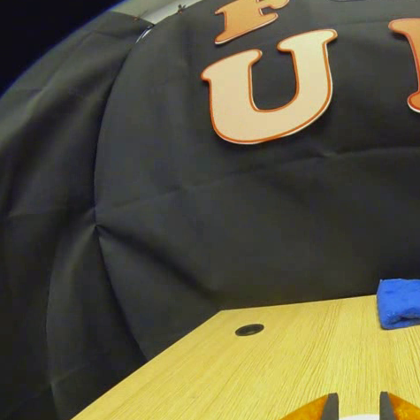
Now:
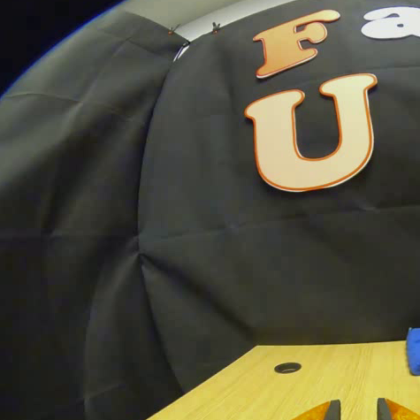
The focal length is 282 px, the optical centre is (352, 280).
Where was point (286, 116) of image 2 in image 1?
[242, 73]
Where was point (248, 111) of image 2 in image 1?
[204, 74]
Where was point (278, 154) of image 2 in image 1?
[234, 109]
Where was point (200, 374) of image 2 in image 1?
[166, 348]
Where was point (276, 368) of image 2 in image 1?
[237, 331]
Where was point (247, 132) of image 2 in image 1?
[203, 94]
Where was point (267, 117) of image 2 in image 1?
[223, 76]
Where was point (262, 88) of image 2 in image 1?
[219, 53]
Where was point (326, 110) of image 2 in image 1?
[284, 64]
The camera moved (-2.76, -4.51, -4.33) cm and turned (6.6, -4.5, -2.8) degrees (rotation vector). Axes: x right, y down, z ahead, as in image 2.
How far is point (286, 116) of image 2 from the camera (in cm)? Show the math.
In image 1: (242, 73)
Lens distortion: too large to triangulate
Depth by eye ≈ 55.1 cm
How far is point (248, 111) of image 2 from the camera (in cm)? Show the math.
In image 1: (204, 74)
Lens distortion: too large to triangulate
Depth by eye ≈ 55.9 cm
